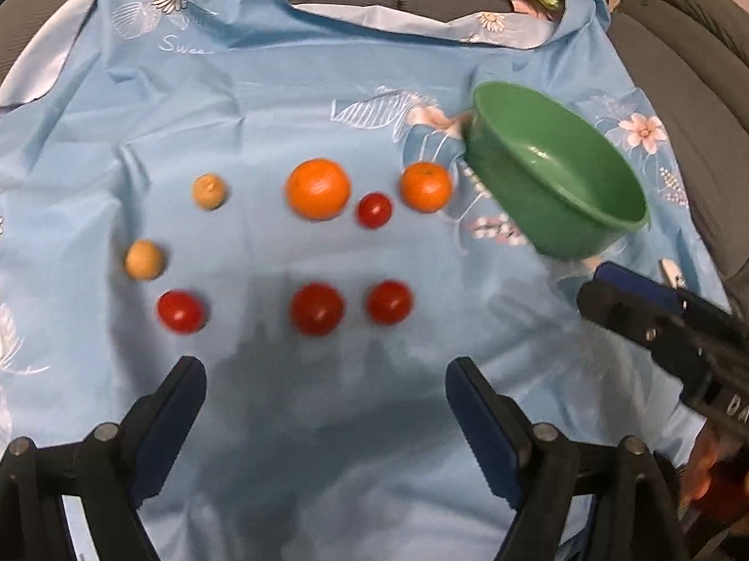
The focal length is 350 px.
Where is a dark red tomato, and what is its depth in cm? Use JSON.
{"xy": [317, 306], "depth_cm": 19.0}
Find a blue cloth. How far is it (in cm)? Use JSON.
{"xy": [327, 496], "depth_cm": 14.4}
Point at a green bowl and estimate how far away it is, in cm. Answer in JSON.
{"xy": [555, 174], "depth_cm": 33.4}
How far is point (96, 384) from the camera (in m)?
0.161
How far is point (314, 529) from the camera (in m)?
0.133
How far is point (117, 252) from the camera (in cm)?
19.2
